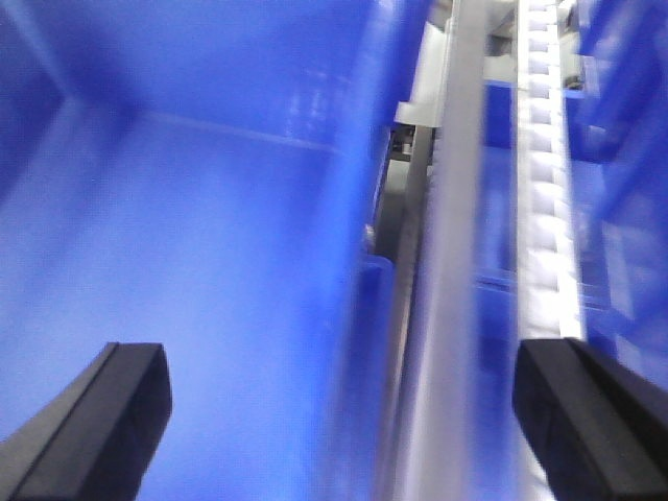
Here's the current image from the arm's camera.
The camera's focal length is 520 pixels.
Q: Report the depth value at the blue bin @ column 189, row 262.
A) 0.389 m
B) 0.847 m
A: A
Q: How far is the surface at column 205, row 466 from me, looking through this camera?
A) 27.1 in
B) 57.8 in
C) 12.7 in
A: C
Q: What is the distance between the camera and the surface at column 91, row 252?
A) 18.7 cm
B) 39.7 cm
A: B
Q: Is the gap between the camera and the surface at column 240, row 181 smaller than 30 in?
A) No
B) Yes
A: B
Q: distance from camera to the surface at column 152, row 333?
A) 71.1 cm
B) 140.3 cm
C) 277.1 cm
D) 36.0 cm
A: D
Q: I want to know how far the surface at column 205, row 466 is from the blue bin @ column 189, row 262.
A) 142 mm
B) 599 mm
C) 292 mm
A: A
